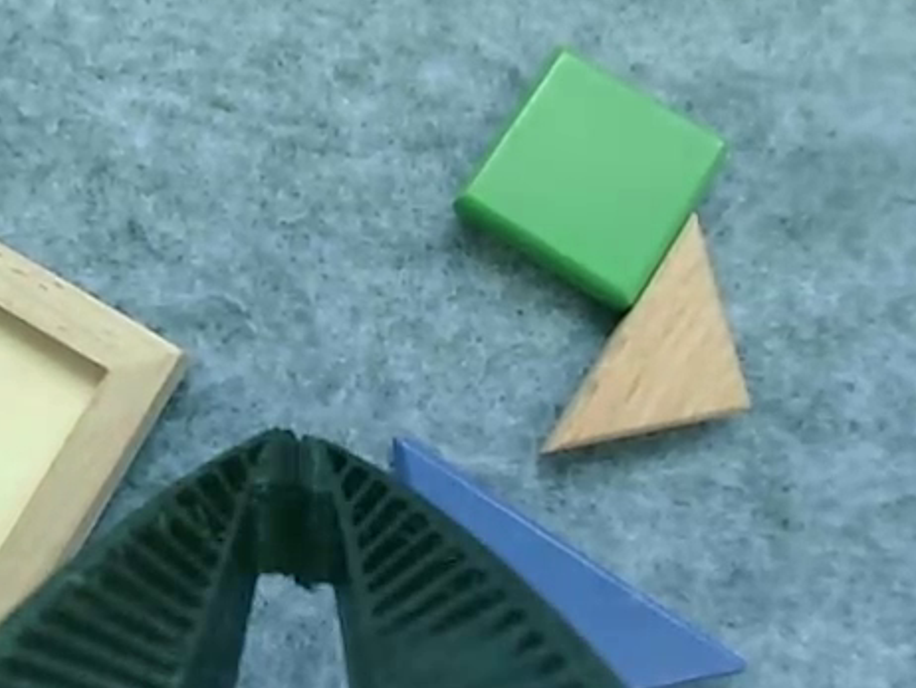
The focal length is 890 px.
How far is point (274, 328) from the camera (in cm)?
16.4
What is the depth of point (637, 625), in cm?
14.3
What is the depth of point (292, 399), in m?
0.161
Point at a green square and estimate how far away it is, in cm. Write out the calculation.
Location: (599, 173)
Endpoints: (510, 127), (679, 230)
Apparent span = √((679 − 510)² + (230 − 127)²) = 198 px
True span ≈ 3.4 cm
Distance from the camera = focal length × true span ÷ apparent span = 890 × 3.4 ÷ 198 = 15.3 cm
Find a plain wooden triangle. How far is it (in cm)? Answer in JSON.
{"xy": [665, 371], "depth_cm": 15.0}
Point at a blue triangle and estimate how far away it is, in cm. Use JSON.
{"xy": [647, 645], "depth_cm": 14.2}
